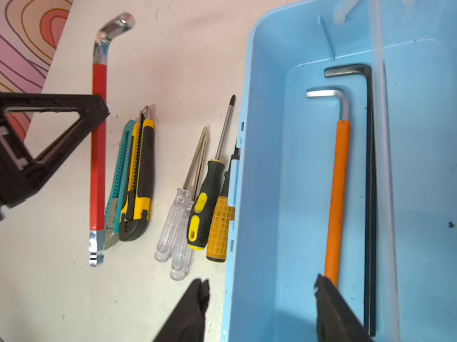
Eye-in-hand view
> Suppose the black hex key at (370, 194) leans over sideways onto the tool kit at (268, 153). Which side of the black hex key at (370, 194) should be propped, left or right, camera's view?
left
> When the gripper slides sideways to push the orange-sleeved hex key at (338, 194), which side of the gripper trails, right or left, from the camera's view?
left
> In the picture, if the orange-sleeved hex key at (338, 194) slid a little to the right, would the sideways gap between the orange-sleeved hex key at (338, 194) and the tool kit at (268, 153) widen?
yes
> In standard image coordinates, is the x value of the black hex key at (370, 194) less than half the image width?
no
